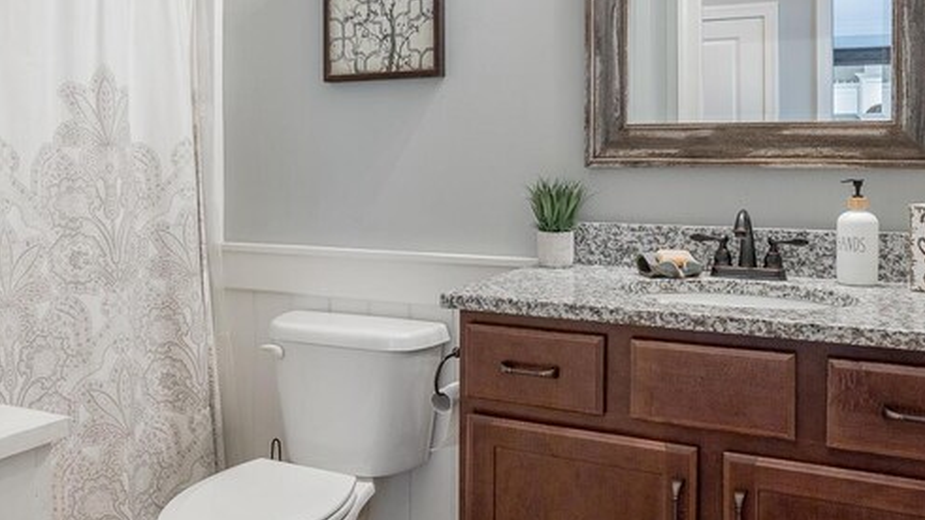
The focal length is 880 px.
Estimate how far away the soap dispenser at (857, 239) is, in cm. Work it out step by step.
Endpoints: (858, 178), (856, 286)
Actual span ~ 21.2 cm
Span in pixels = sqrt((858 - 856)**2 + (286 - 178)**2) = 108 px
Distance from the camera = focal length * actual span / span in pixels = 880 * 21.2 / 108 = 172.7 cm
